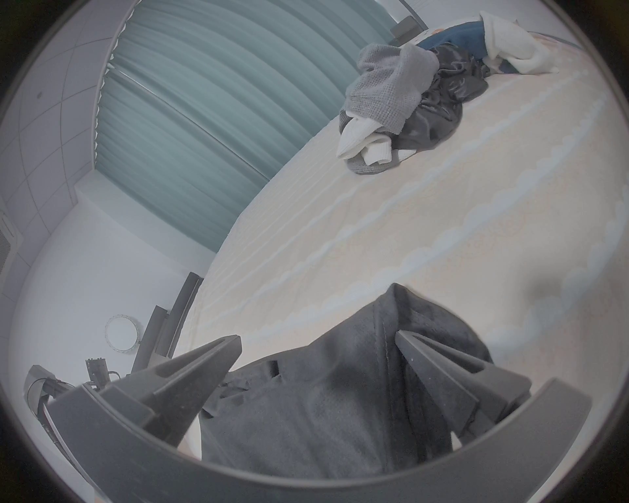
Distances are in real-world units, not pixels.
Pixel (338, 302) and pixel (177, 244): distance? 278.8 centimetres or so.
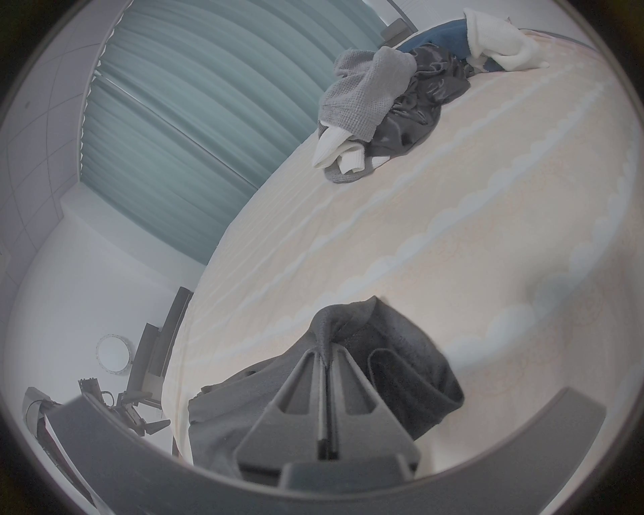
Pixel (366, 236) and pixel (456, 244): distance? 7.7 centimetres or so.
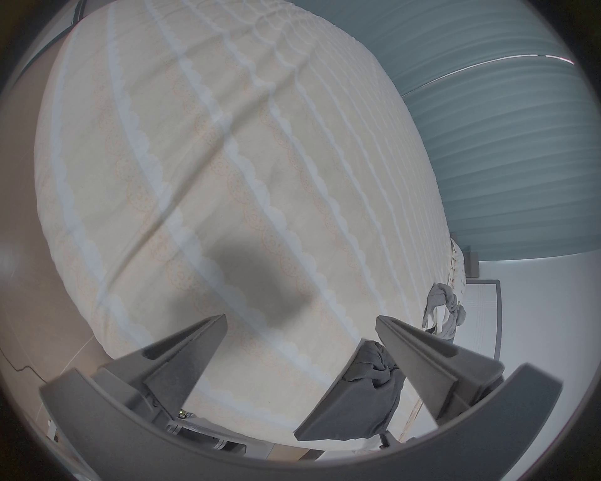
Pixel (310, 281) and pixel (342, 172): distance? 16.1 centimetres or so.
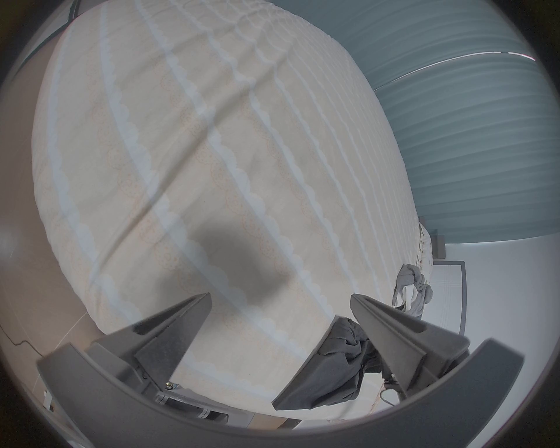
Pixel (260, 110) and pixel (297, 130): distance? 6.3 centimetres or so.
